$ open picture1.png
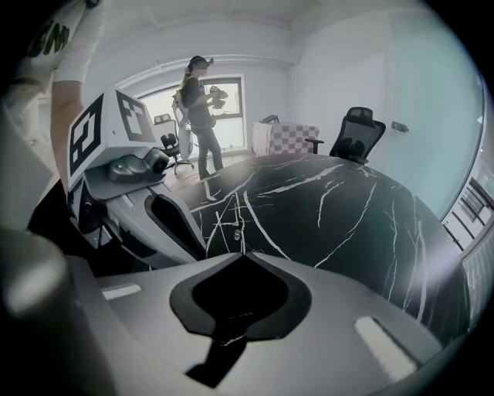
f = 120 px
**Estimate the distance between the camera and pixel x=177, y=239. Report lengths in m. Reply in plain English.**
Somewhere near 0.10 meters.

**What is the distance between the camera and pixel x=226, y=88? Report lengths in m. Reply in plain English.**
Its depth is about 2.14 meters.

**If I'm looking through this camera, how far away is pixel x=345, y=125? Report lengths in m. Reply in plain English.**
Depth: 0.98 meters.

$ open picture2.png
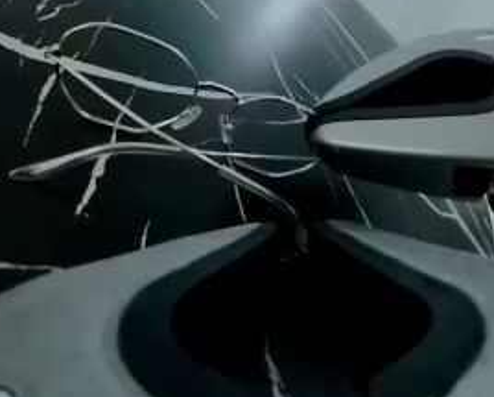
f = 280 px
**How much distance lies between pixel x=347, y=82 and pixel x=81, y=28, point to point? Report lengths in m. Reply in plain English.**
Roughly 0.15 meters in a straight line.

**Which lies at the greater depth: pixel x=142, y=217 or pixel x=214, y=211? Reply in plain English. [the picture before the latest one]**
Pixel x=214, y=211 is the farther one.

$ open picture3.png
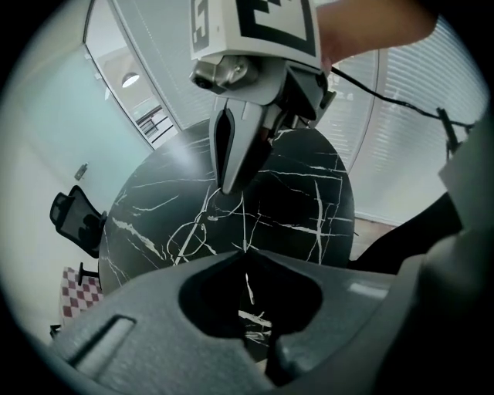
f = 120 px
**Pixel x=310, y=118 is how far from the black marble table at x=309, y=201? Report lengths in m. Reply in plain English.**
Straight line: 0.11 meters.

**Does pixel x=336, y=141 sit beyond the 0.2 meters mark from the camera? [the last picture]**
Yes

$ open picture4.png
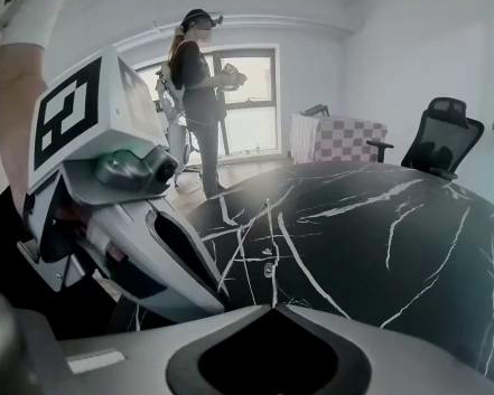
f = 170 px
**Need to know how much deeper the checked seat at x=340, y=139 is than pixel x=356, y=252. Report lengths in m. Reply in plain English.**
Around 1.01 meters deeper.

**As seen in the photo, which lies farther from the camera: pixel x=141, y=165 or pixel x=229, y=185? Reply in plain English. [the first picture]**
pixel x=229, y=185

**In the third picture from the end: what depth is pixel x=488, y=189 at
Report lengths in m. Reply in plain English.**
Pixel x=488, y=189 sits about 0.09 meters away.

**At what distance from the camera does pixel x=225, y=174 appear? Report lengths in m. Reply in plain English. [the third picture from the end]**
I'd estimate 0.14 meters.

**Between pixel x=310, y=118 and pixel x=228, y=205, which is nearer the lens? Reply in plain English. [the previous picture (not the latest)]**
Looks like pixel x=310, y=118.

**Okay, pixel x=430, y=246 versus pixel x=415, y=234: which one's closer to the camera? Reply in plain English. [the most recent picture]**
Pixel x=430, y=246, I think.

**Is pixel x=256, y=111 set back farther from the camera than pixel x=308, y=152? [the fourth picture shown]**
Yes

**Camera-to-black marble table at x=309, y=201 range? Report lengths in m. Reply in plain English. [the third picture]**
Around 0.15 meters.

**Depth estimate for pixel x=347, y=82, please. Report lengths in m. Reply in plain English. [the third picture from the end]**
Roughly 0.12 meters.

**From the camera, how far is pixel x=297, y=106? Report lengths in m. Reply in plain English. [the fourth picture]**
The camera is 2.61 meters from pixel x=297, y=106.

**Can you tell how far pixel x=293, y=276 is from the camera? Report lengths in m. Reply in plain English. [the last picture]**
The camera is 0.15 meters from pixel x=293, y=276.

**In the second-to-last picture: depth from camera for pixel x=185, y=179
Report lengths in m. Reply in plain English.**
0.26 meters or so.

